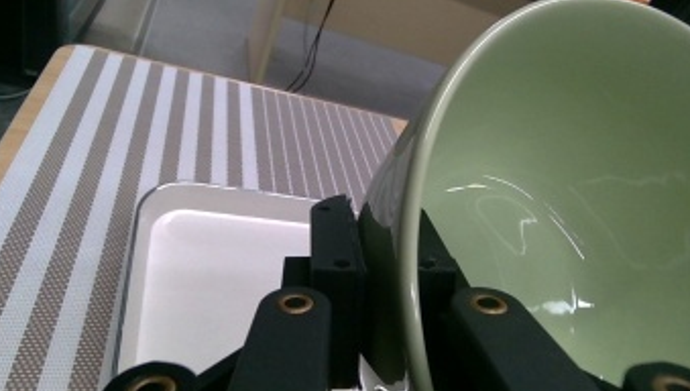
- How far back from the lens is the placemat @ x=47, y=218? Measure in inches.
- 9.2 inches
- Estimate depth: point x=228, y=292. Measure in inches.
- 9.6 inches
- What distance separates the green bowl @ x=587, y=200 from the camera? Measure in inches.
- 6.9 inches
